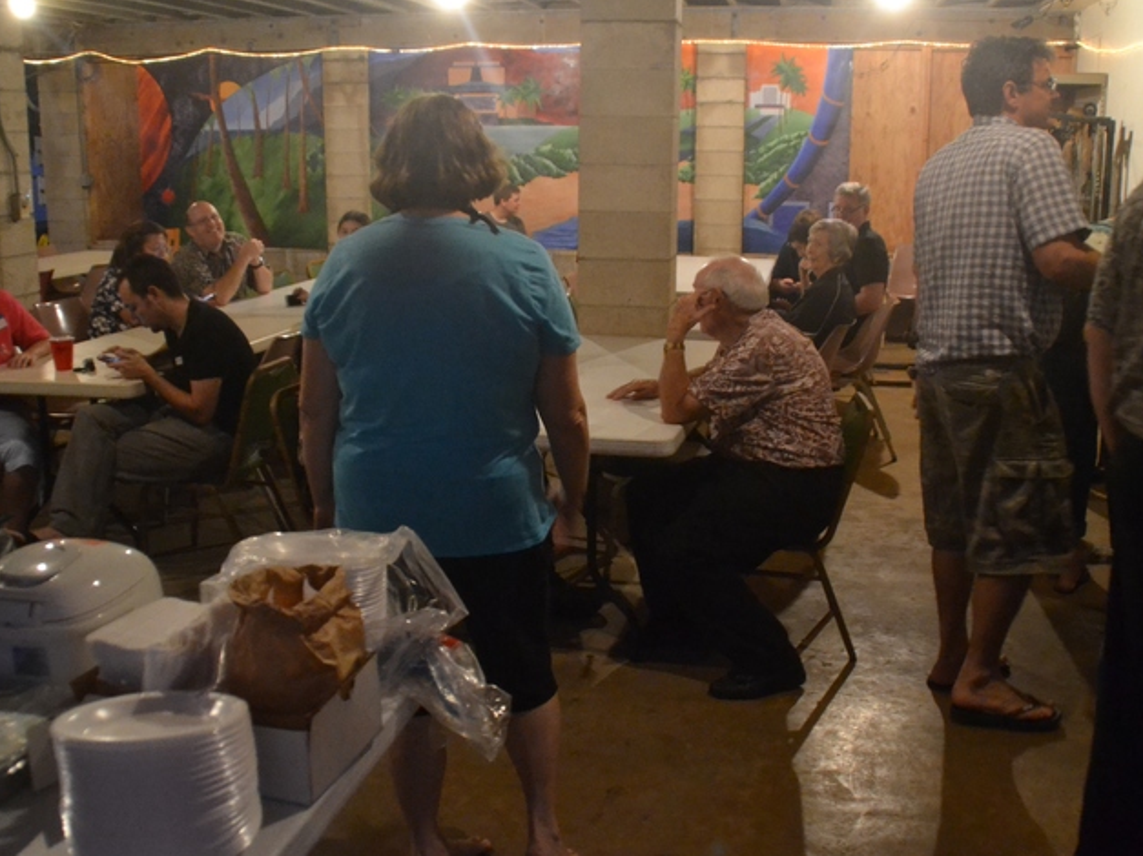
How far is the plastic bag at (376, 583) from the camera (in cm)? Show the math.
Edges: (248, 538), (441, 637)
Actual size: about 30.1 cm
Size in pixels = sqrt((441 - 248)^2 + (637 - 538)^2) = 217 px
Focal length: about 1150 px
Depth = focal length * actual size / size in pixels = 1150 * 30.1 / 217 = 159.5 cm
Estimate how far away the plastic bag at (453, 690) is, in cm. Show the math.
Edges: (420, 654), (506, 733)
Actual size: about 16.0 cm
Size in pixels = sqrt((506 - 420)^2 + (733 - 654)^2) = 117 px
Depth = focal length * actual size / size in pixels = 1150 * 16.0 / 117 = 157.3 cm
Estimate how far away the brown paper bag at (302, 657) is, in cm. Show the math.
Edges: (293, 567), (293, 729)
Actual size: about 18.2 cm
Size in pixels = 729 - 567 = 162 px
Depth = focal length * actual size / size in pixels = 1150 * 18.2 / 162 = 129.2 cm
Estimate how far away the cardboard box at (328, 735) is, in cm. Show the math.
Edges: (258, 779), (382, 708)
Actual size: about 15.9 cm
Size in pixels = sqrt((382 - 258)^2 + (779 - 708)^2) = 143 px
Depth = focal length * actual size / size in pixels = 1150 * 15.9 / 143 = 127.9 cm
